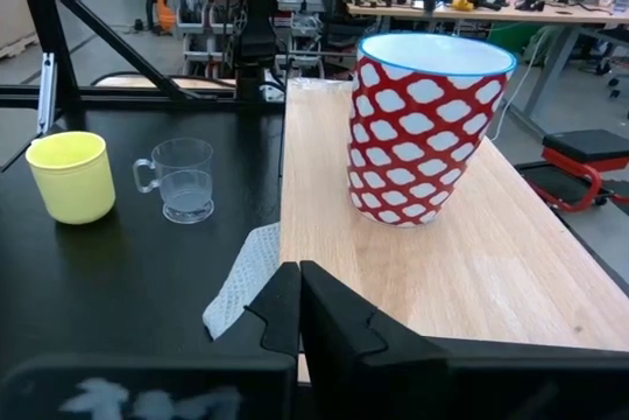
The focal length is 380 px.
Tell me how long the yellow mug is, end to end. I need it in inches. 4.6 inches
